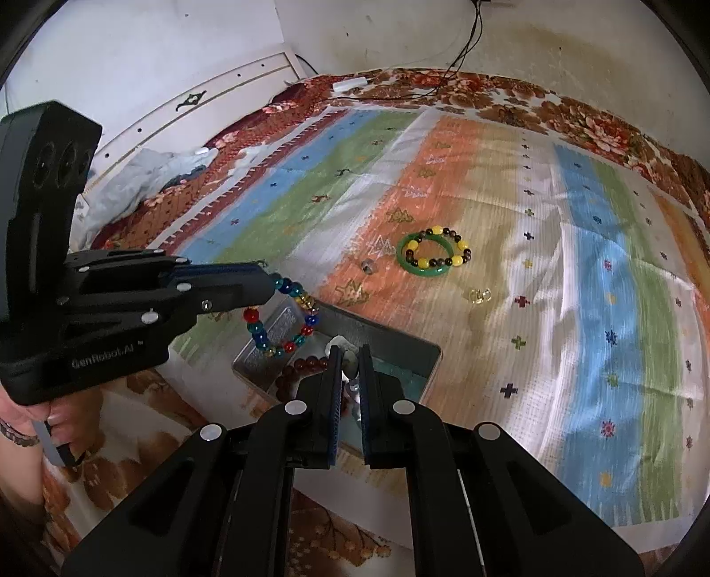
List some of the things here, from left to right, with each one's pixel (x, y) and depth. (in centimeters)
- dark red beaded bracelet: [290, 375]; 25.4 cm
- gray metal tray: [414, 360]; 21.5 cm
- green bangle: [431, 272]; 31.1 cm

